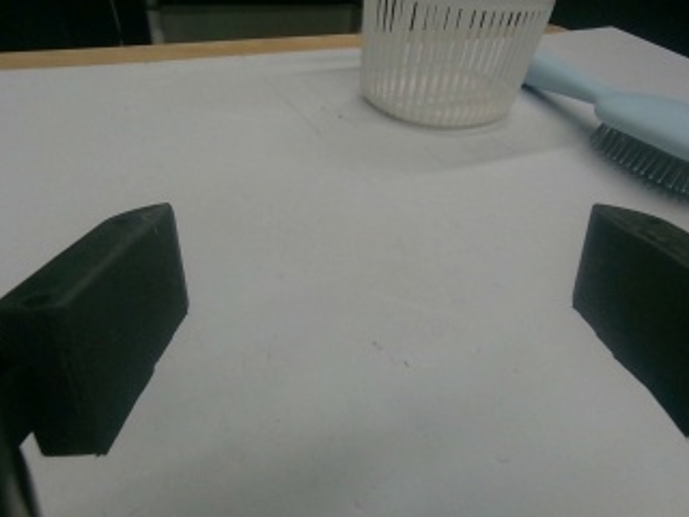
how far behind pixel (567,449), depth-wise, is the brush at (681,132)? (in cm) Number only.
12.3
What is the depth value of pixel (179,121)? (in cm) Number only.
31.0
What depth would a depth sensor at the camera report for pixel (9,210)? (in cm) Number only.
22.4
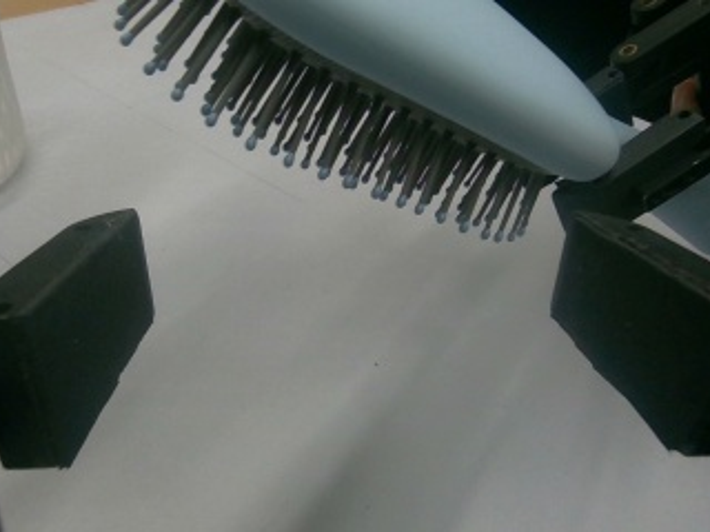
how far behind pixel (626,247), depth-wise, is pixel (577,207)? (in cm) Number only.
5.4
What is the depth value of pixel (222,205)? (in cm) Number only.
24.4
What depth would a depth sensor at the camera report for pixel (424,357)? (in cm) Number only.
20.3
